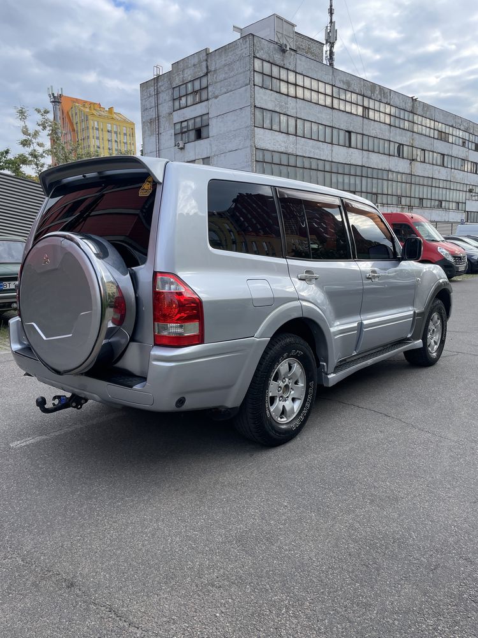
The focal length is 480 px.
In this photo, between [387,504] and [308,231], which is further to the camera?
[308,231]

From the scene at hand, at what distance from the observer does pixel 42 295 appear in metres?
3.03

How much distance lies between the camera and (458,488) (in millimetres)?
2957

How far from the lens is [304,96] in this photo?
42844 mm

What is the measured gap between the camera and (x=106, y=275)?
274cm

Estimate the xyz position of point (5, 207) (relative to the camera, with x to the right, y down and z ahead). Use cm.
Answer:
(-680, -324, 1403)

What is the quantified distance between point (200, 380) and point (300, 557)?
1095 mm

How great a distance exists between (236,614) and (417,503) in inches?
52.6

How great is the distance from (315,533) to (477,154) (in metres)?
78.0

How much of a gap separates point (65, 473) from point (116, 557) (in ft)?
3.36

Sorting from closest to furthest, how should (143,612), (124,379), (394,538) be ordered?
(143,612) → (394,538) → (124,379)

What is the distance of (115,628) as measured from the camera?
6.24 ft

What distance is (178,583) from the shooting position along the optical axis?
2148 mm

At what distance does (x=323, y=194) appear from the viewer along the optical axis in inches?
164

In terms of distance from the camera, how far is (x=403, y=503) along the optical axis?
9.13 feet

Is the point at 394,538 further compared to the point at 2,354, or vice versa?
the point at 2,354

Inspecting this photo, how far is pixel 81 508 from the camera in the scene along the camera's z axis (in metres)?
2.75

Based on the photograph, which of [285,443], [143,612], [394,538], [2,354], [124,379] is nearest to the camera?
[143,612]

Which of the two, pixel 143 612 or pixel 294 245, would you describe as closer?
pixel 143 612

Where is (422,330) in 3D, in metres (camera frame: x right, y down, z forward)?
(2.13, 0.13, 5.57)

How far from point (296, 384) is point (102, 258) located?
171 cm

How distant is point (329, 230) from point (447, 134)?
67782 millimetres

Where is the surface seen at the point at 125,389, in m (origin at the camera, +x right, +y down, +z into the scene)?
(-0.68, 0.42, 2.86)
